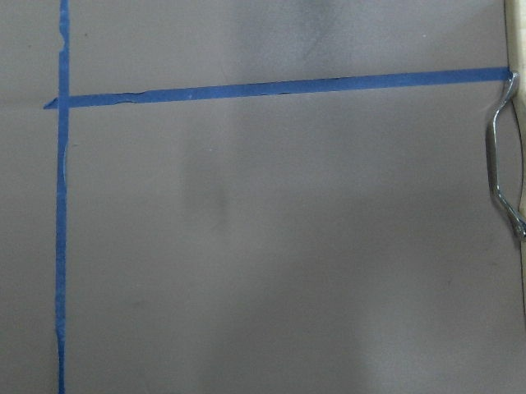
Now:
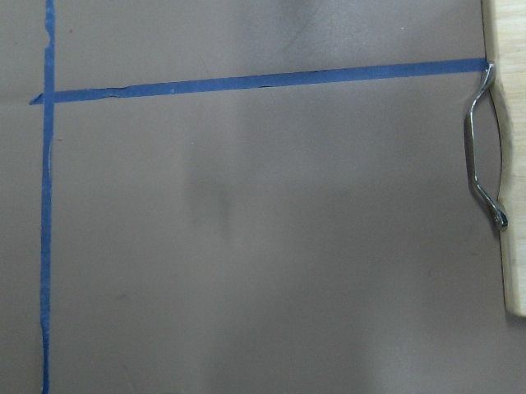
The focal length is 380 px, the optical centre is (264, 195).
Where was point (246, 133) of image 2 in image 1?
[265, 140]
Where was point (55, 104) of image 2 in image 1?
[70, 109]
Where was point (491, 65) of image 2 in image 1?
[514, 75]
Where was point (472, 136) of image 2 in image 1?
[495, 147]
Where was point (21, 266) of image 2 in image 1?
[36, 272]
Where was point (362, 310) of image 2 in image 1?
[381, 319]
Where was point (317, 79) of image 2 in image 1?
[337, 86]
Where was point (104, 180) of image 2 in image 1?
[121, 187]
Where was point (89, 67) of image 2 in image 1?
[105, 72]
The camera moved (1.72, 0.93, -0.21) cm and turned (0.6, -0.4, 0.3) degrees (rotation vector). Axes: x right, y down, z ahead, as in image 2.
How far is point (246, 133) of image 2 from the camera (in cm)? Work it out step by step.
In image 1: (265, 140)
Lens distortion: small
Without the rotation = (265, 140) rotated by (-0.6, 0.4, -0.3) degrees = (267, 144)
Parallax in x = 267 - 246 = 21 px
Pixels from centre = 267 - 264 = 3 px
Depth = (focal length * move right - pixels from centre * move ahead) / parallax = (380 * 1.72 - 3 * (-0.21)) / 21 = (653.6 - (-0.63)) / 21 = 654.23 / 21 = 31.2 cm
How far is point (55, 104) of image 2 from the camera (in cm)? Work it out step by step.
In image 1: (70, 109)
Lens distortion: small
Without the rotation = (70, 109) rotated by (-0.6, 0.4, -0.3) degrees = (73, 114)
Parallax in x = 73 - 55 = 18 px
Pixels from centre = 73 - 264 = -191 px
Depth = (focal length * move right - pixels from centre * move ahead) / parallax = (380 * 1.72 - (-191) * (-0.21)) / 18 = (653.6 - 40.11) / 18 = 613.49 / 18 = 34.1 cm
